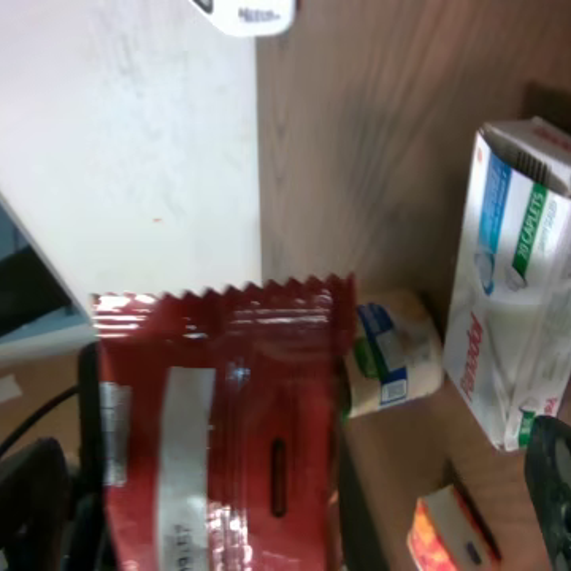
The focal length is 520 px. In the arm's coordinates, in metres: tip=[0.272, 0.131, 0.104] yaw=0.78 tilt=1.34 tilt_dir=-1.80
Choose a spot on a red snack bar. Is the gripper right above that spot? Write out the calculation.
Red snack bar: at (219, 359)
Spot straight below the gripper: right of the image
Offset right in the image ~ -0.023 m
Offset up in the image ~ 0.006 m
Image right, in the arm's axes = (cos(yaw), sin(yaw)) = (cos(0.78), sin(0.78)) = (0.711, 0.703)
Image up, in the arm's axes = (-sin(yaw), cos(yaw)) = (-0.703, 0.711)
Move = offset right * image right + offset up * image up = -0.023 * (0.711, 0.703) + 0.006 * (-0.703, 0.711) = (-0.021, -0.012) m
Target = tip + move = (0.272, 0.131) + (-0.021, -0.012) = (0.251, 0.119) m
Distance to move = sqrt((-0.021)**2 + (-0.012)**2) = 0.024 m
Lined up (within 0.02 m)? 0.024 >= 0.02, so no
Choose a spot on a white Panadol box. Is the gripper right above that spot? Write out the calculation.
White Panadol box: at (554, 197)
Spot straight below the gripper: right of the image
Offset right in the image ~ -0.052 m
Offset up in the image ~ -0.006 m
Image right, in the arm's axes = (cos(yaw), sin(yaw)) = (cos(0.78), sin(0.78)) = (0.711, 0.703)
Image up, in the arm's axes = (-sin(yaw), cos(yaw)) = (-0.703, 0.711)
Move = offset right * image right + offset up * image up = -0.052 * (0.711, 0.703) + (-0.006) * (-0.703, 0.711) = (-0.033, -0.041) m
Target = tip + move = (0.272, 0.131) + (-0.033, -0.041) = (0.239, 0.090) m
Distance to move = sqrt((-0.033)**2 + (-0.041)**2) = 0.053 m
Lined up (within 0.02 m)? 0.053 >= 0.02, so no
